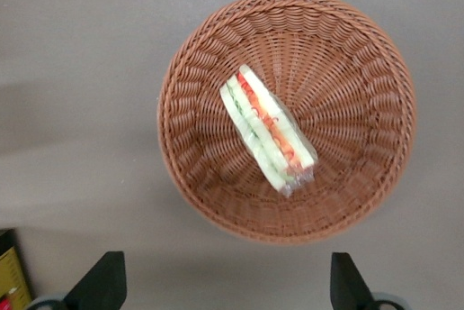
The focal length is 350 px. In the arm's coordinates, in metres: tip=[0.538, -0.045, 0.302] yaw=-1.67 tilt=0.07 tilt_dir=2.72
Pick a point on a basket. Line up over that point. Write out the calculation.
Basket: at (191, 150)
Where the gripper would land: (247, 151)
Offset right in the picture: about -0.073 m
Offset up in the picture: about -0.015 m
Picture right, in the arm's axes = (cos(yaw), sin(yaw)) = (cos(-1.67), sin(-1.67)) = (-0.099, -0.995)
Picture up, in the arm's axes = (-sin(yaw), cos(yaw)) = (0.995, -0.099)
Move = offset right * picture right + offset up * picture up = -0.073 * (-0.099, -0.995) + (-0.015) * (0.995, -0.099) = (-0.008, 0.074) m
Goal = tip + move = (0.538, -0.045) + (-0.008, 0.074) = (0.530, 0.029) m
Length of the move = sqrt((-0.008)^2 + 0.074^2) = 0.074 m
Lined up before moving (within 0.02 m)? 0.074 >= 0.02, so no
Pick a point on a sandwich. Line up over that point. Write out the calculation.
Sandwich: at (266, 130)
Where the gripper would land: (247, 151)
Offset right in the picture: about 0.019 m
Offset up in the picture: about 0.022 m
Picture right, in the arm's axes = (cos(yaw), sin(yaw)) = (cos(-1.67), sin(-1.67)) = (-0.099, -0.995)
Picture up, in the arm's axes = (-sin(yaw), cos(yaw)) = (0.995, -0.099)
Move = offset right * picture right + offset up * picture up = 0.019 * (-0.099, -0.995) + 0.022 * (0.995, -0.099) = (0.020, -0.021) m
Goal = tip + move = (0.538, -0.045) + (0.020, -0.021) = (0.558, -0.066) m
Length of the move = sqrt(0.020^2 + (-0.021)^2) = 0.029 m
Lined up before moving (within 0.02 m)? 0.029 >= 0.02, so no
